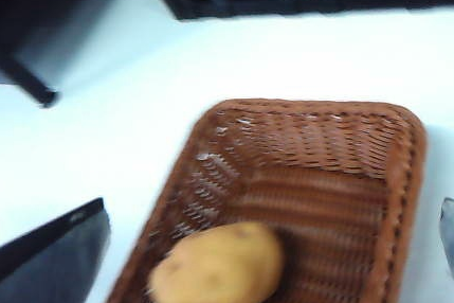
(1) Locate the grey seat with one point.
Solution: no grey seat in view
